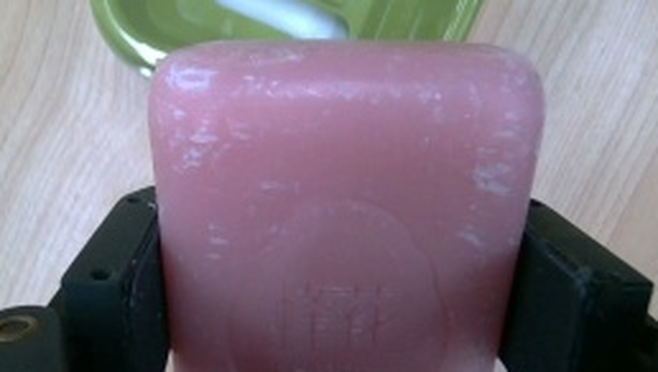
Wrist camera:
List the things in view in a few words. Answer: Pink bar, black gripper jaws, green object, wooden surface
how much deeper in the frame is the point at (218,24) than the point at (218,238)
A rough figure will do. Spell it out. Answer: Eight centimetres
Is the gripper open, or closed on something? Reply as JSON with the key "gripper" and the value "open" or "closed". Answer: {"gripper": "closed"}
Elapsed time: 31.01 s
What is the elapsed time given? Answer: The elapsed time is 31.01 s.
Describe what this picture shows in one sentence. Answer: A gripper with black jaws holds a worn pink bar that looks like soap above a light wooden surface, with a shiny green object behind it.
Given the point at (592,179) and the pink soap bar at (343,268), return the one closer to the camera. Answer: The pink soap bar at (343,268)
